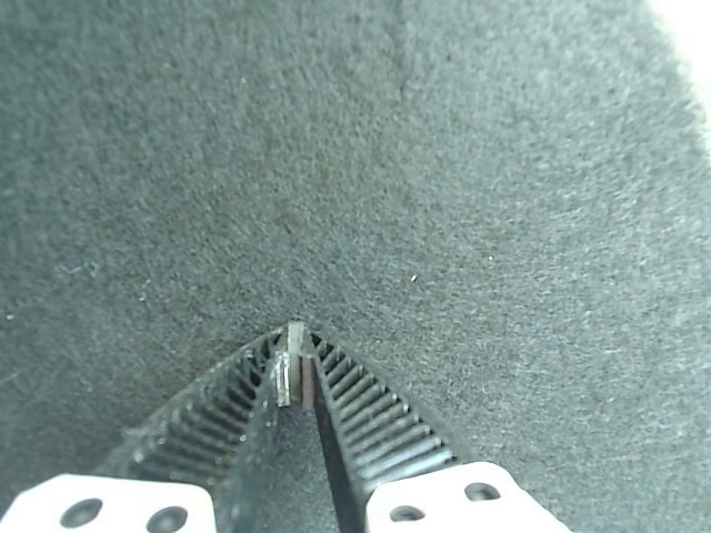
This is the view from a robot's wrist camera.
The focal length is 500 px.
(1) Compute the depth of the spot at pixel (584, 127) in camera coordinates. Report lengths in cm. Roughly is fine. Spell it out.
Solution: Twelve centimetres
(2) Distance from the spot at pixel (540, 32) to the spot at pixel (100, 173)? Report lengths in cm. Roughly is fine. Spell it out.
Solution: Ten centimetres
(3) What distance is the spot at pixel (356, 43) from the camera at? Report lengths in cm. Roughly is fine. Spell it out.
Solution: Eleven centimetres
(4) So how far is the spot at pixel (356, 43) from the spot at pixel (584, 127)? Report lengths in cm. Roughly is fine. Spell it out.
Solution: Six centimetres
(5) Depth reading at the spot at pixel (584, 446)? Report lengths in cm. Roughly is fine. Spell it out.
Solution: Fourteen centimetres
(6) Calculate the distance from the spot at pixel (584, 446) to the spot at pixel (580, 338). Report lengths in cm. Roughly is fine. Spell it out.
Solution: Three centimetres
